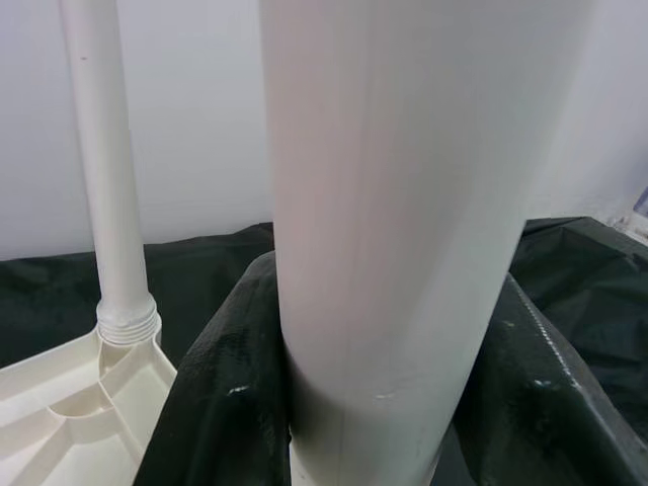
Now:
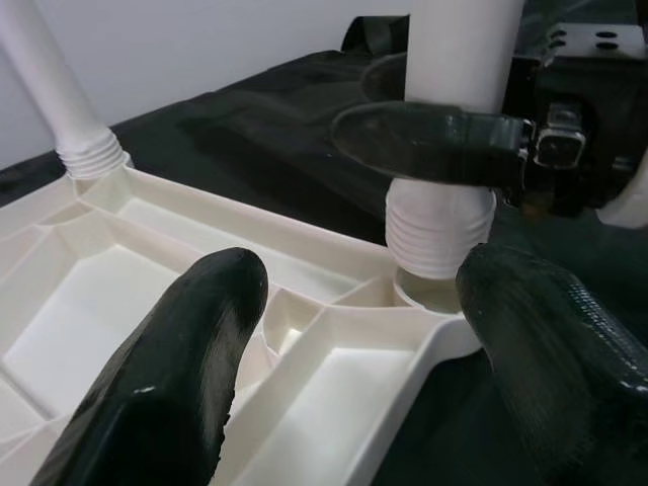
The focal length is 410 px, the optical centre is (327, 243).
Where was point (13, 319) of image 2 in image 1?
out of view
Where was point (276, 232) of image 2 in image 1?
out of view
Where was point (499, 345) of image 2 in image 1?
on the gripper
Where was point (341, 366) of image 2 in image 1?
out of view
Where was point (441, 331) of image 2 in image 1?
out of view
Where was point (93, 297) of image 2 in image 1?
out of view
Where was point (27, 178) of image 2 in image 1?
[52, 286]
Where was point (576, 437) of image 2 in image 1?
on the gripper
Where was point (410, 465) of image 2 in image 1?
out of view
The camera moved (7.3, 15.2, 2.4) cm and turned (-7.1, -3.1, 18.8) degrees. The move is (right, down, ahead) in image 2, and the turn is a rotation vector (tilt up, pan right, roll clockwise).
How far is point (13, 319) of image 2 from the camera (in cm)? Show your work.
Same point in image 1: out of view, so can't triangulate
Estimated depth ≈ 25.9 cm
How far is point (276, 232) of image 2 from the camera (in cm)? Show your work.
Same point in image 1: out of view, so can't triangulate
Estimated depth ≈ 27.9 cm
